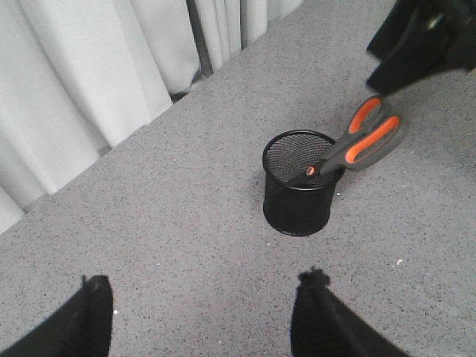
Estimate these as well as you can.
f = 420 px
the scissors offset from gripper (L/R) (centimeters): 16.4 right
